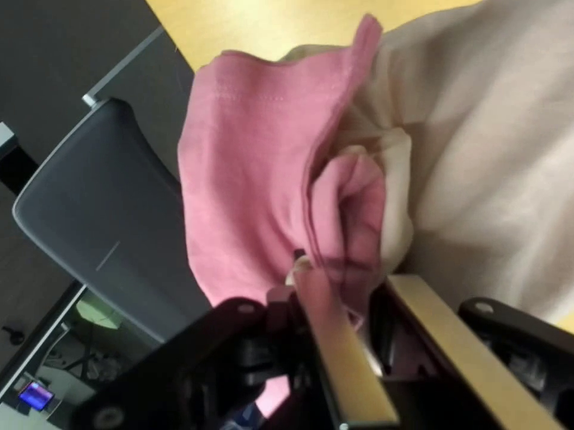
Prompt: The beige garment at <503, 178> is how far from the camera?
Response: ~151 millimetres

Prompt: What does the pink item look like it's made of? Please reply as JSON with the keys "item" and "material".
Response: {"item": "pink item", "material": "fabric"}

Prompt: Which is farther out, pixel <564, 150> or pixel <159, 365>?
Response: pixel <564, 150>

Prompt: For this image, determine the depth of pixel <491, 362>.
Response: ~93 millimetres

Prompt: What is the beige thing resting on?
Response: A yellowish tabletop

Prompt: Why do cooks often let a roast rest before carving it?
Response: Resting lets the juices settle back into the meat, so less of them run out when it's cut.

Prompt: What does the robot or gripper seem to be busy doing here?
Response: Handling clothes or fabric

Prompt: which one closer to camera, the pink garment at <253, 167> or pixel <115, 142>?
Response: the pink garment at <253, 167>

